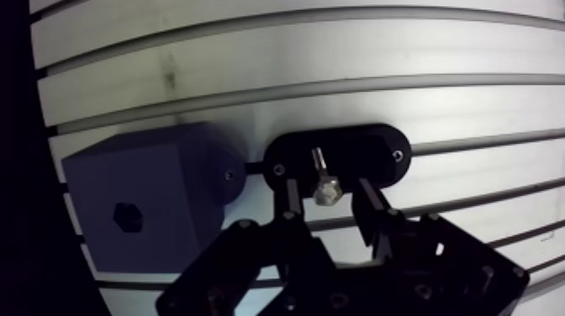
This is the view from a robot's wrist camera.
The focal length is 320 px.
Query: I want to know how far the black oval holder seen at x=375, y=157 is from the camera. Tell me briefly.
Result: Close to 206 millimeters.
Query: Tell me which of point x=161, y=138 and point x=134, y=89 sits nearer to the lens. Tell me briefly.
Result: Point x=161, y=138 is closer.
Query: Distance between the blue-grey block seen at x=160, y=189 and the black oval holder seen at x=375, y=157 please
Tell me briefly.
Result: Approximately 136 millimeters.
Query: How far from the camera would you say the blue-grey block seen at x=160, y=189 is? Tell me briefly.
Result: Somewhere near 157 millimeters.
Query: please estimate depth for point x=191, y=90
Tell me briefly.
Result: 212 millimeters.
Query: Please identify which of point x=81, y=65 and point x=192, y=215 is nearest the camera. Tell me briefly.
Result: That would be point x=192, y=215.
